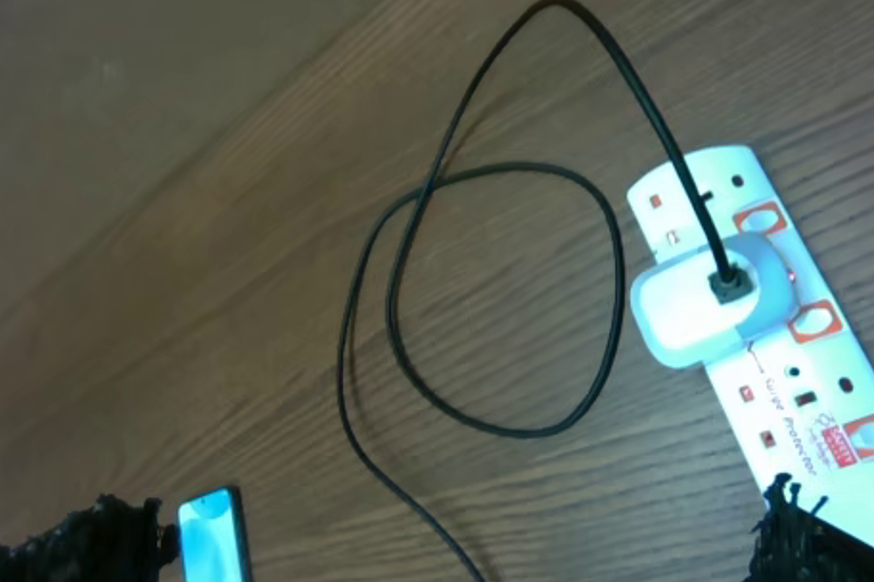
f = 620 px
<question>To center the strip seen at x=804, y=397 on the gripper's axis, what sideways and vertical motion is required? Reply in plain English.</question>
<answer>You'd move 155 millimetres right and 83 millimetres down.</answer>
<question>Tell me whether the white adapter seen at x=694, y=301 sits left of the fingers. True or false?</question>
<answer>False</answer>
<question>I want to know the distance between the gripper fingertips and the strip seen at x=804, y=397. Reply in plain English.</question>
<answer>244 millimetres away.</answer>
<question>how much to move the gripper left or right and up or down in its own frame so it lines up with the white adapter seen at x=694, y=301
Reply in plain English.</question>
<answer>Go 105 millimetres right and 43 millimetres down.</answer>
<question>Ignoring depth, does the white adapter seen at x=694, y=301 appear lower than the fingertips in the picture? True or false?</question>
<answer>False.</answer>
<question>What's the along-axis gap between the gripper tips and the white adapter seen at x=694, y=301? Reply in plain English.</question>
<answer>It's 186 millimetres.</answer>
